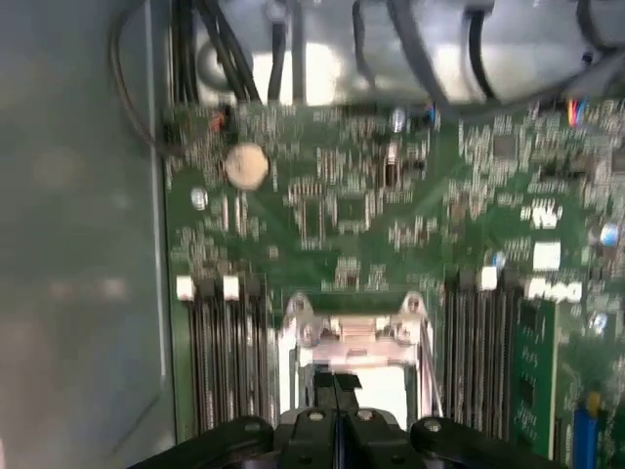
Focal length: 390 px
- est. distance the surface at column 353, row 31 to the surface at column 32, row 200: 165 millimetres
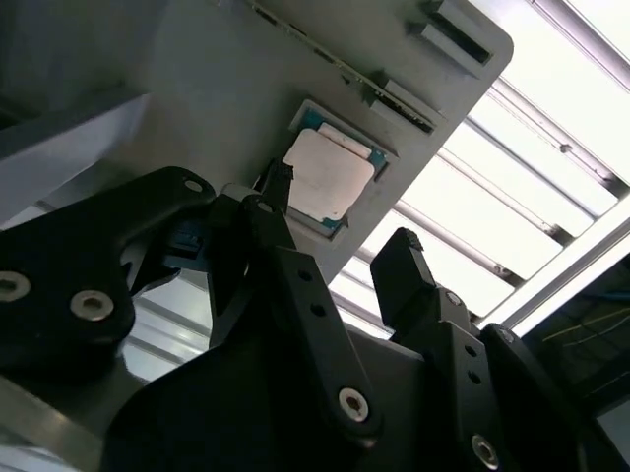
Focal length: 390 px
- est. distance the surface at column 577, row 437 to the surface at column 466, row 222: 165 millimetres
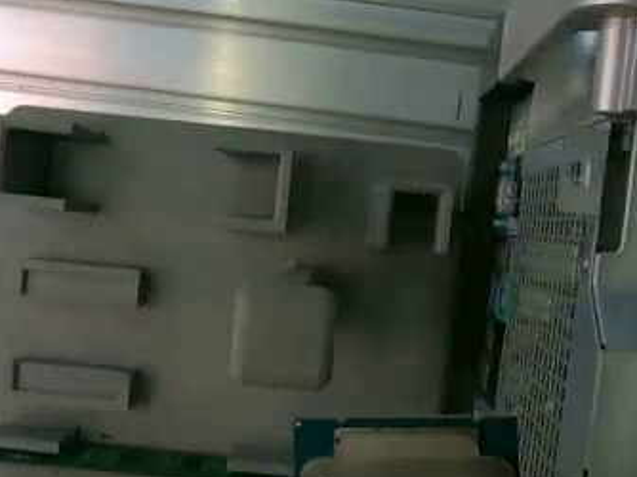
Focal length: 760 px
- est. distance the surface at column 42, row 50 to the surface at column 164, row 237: 107 millimetres
